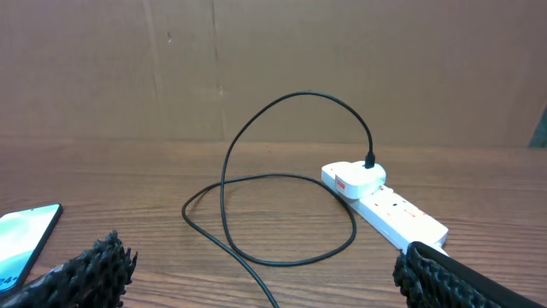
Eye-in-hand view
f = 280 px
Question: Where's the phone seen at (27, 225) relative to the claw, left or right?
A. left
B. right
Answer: A

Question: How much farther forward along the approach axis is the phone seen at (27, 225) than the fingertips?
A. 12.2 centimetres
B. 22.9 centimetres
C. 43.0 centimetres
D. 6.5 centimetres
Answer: B

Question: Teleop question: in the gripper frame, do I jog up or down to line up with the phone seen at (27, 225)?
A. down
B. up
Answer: A

